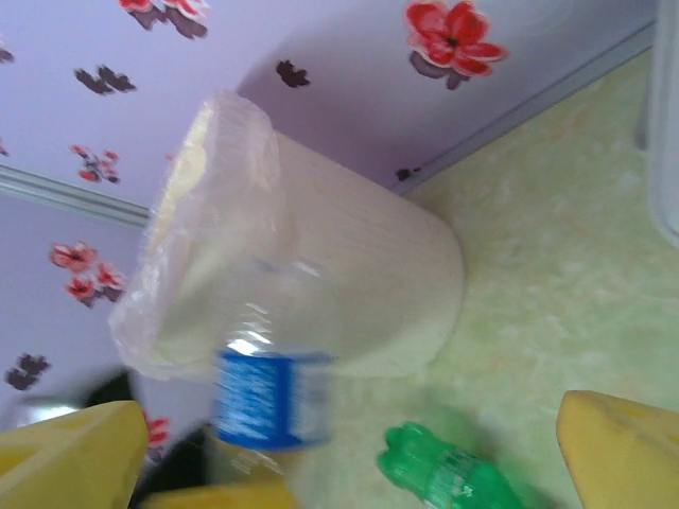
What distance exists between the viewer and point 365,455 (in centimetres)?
52.6

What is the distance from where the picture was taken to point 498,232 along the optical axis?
442 millimetres

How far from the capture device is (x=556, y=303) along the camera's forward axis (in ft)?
1.207

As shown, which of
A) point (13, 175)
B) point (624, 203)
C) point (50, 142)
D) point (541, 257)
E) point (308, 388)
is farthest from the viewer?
point (13, 175)

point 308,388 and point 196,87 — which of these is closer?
point 308,388

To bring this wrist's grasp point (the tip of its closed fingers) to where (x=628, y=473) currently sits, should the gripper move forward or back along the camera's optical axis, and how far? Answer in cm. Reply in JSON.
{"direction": "back", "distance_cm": 2.2}

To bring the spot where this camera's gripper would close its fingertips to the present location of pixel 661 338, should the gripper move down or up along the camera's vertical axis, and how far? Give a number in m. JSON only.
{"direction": "down", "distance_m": 0.024}

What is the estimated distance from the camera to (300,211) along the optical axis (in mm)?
341

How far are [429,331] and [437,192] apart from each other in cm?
19.5

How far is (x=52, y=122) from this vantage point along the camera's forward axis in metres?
0.571

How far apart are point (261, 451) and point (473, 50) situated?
1.356ft

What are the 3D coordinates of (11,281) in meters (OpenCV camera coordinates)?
(-0.536, 0.043, 0.661)

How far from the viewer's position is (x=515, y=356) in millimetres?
388

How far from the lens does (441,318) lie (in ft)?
1.448

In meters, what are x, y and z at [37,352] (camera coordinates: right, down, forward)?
(-0.489, 0.156, 0.655)

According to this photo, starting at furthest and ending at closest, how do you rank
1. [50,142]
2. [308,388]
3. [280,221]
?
1. [50,142]
2. [280,221]
3. [308,388]

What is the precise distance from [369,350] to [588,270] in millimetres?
212

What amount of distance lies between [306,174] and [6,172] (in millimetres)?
618

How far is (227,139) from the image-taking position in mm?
300

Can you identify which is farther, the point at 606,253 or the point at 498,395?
the point at 498,395

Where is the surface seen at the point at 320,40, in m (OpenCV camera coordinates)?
(-0.022, -0.220, 0.422)

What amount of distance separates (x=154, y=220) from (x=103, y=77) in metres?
0.178

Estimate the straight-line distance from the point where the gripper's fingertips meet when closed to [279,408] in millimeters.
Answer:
103

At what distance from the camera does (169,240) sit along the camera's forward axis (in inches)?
10.39

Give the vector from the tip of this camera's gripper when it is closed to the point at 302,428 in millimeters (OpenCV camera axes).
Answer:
(-20, 43, 95)

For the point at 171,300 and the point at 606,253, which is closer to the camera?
the point at 171,300

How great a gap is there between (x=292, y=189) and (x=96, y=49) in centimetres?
30.9
